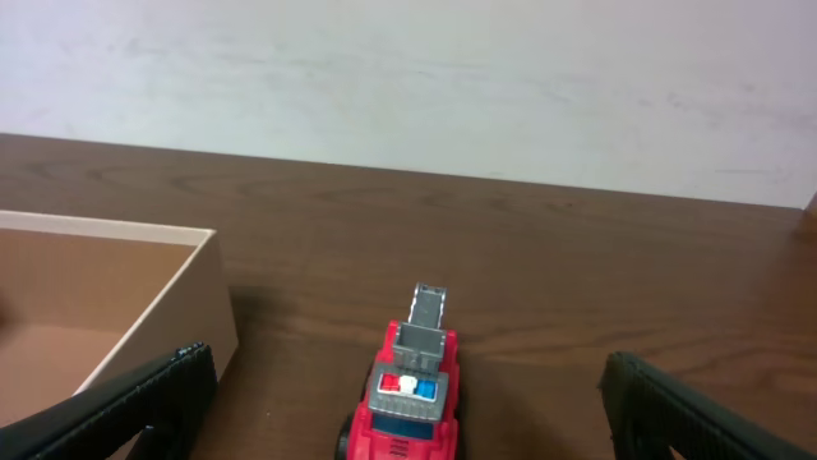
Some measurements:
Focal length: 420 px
> After going 4 centimeters forward, am I still short of the glossy red toy fire truck? Return a boolean.
True
> If the end effector should aim straight at the glossy red toy fire truck, what in-plane move is needed?
Shift 0.2 centimeters left and 10.8 centimeters down.
